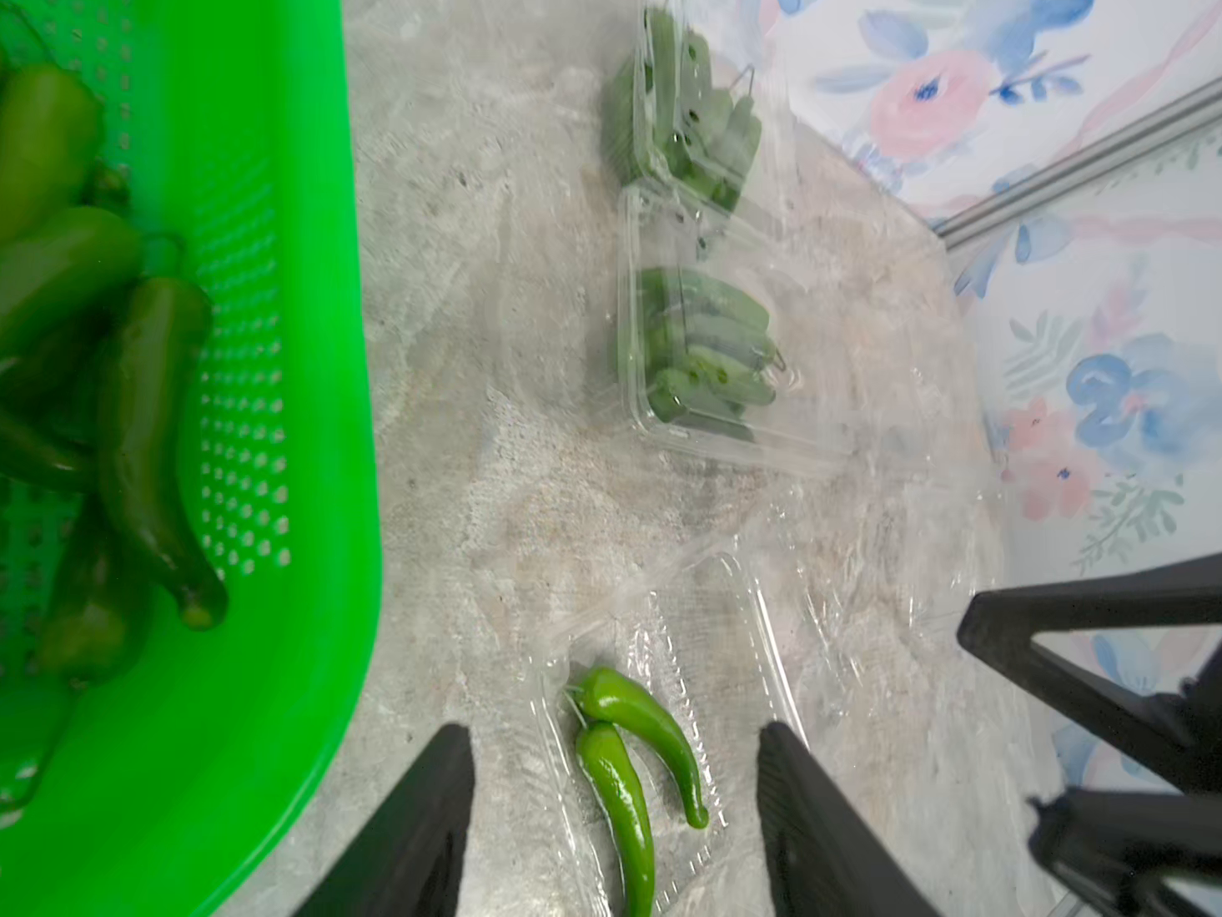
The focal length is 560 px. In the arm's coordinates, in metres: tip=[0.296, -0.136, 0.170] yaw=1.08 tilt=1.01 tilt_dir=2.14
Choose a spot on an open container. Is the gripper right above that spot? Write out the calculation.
Open container: pixel (729, 634)
Going straight down, the gripper lands at: (363, 694)
Offset right in the image ≈ 0.204 m
Offset up in the image ≈ 0.022 m
Image right, in the arm's axes = (cos(yaw), sin(yaw)) = (cos(1.08), sin(1.08)) = (0.471, 0.882)
Image up, in the arm's axes = (-sin(yaw), cos(yaw)) = (-0.882, 0.471)
Move = offset right · image right + offset up · image up = 0.204 · (0.471, 0.882) + 0.022 · (-0.882, 0.471) = (0.077, 0.190) m
Goal = tip + move = (0.296, -0.136) + (0.077, 0.190) = (0.373, 0.054) m
Length of the move = √(0.077² + 0.190²) = 0.205 m
Lined up (within 0.02 m)? 0.205 ≥ 0.02, so no
